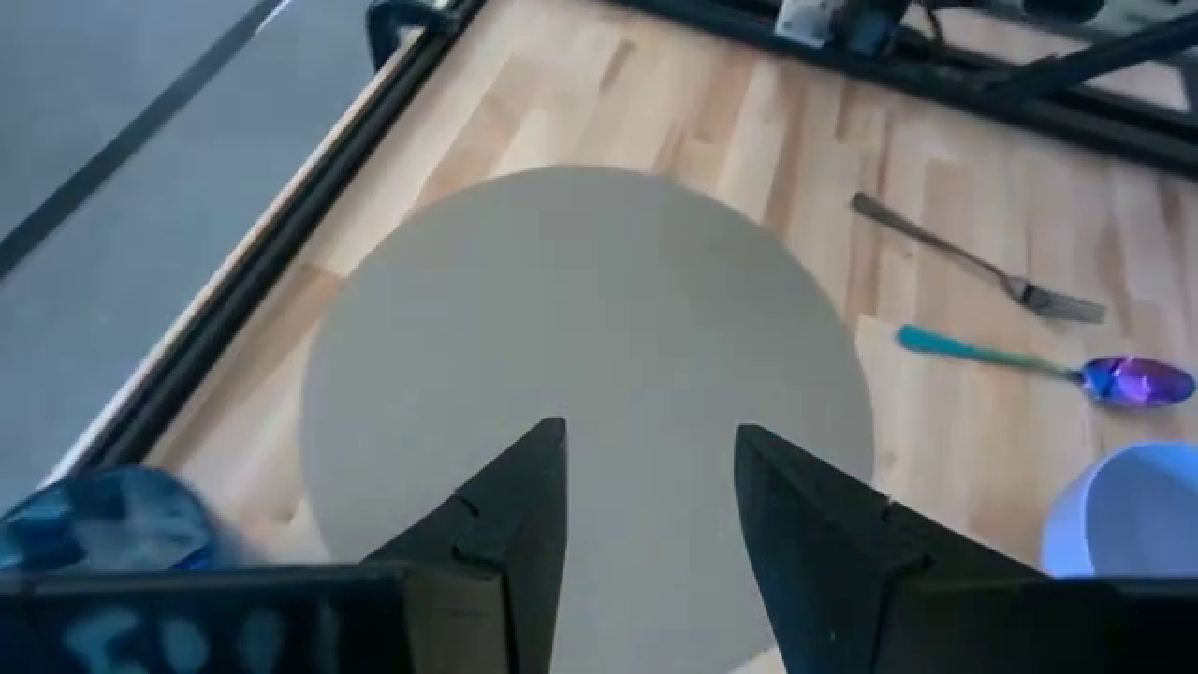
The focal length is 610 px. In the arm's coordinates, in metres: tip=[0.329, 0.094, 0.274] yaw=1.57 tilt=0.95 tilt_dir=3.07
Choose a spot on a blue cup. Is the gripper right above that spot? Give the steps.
Blue cup: pixel (103, 525)
Where the gripper would land: (576, 653)
Offset right in the image ≈ -0.257 m
Offset up in the image ≈ 0.055 m
Image right, in the arm's axes = (cos(yaw), sin(yaw)) = (cos(1.57), sin(1.57)) = (0.001, 1.000)
Image up, in the arm's axes = (-sin(yaw), cos(yaw)) = (-1.000, 0.001)
Move = offset right × image right + offset up × image up = -0.257 × (0.001, 1.000) + 0.055 × (-1.000, 0.001) = (-0.055, -0.257) m
New position = tip + move = (0.329, 0.094) + (-0.055, -0.257) = (0.274, -0.163) m
Distance to move = √((-0.055)² + (-0.257)²) = 0.263 m
Lined up (within 0.02 m)? 0.263 ≥ 0.02, so no
